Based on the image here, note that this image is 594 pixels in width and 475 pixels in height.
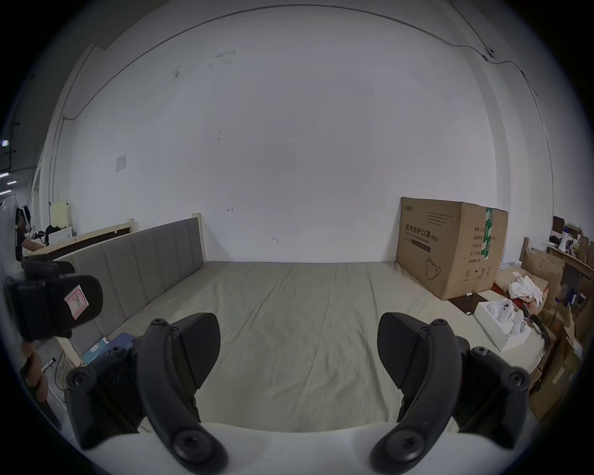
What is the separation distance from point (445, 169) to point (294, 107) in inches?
50.30

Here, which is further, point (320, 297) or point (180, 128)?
point (180, 128)

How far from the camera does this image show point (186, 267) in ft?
3.25

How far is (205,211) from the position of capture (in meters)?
1.21

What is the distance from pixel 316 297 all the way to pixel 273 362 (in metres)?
0.41

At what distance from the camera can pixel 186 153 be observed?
1.11m

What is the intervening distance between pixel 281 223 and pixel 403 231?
0.88 m

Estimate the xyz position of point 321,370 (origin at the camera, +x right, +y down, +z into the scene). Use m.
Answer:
(0.069, 0.374, 0.401)

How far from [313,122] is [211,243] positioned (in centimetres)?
115.9

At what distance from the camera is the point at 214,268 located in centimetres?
112.9

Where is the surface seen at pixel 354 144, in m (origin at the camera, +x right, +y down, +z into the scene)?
(0.393, -0.635, 1.048)

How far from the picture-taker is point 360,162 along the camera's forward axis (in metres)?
1.08

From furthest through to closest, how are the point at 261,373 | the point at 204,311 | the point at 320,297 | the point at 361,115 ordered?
1. the point at 361,115
2. the point at 320,297
3. the point at 204,311
4. the point at 261,373

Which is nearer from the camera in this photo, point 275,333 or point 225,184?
point 275,333

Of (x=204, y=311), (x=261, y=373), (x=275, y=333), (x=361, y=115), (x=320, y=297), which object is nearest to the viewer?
(x=261, y=373)

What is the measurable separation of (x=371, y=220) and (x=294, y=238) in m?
0.56

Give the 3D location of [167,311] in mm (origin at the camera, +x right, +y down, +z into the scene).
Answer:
(-586, 333, 607)

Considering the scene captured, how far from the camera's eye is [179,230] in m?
0.95

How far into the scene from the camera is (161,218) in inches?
48.59

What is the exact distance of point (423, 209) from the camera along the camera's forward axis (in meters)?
0.88

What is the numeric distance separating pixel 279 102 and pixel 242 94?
0.31 m

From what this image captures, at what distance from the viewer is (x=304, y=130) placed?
3.429 feet

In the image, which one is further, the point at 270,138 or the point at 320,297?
the point at 270,138
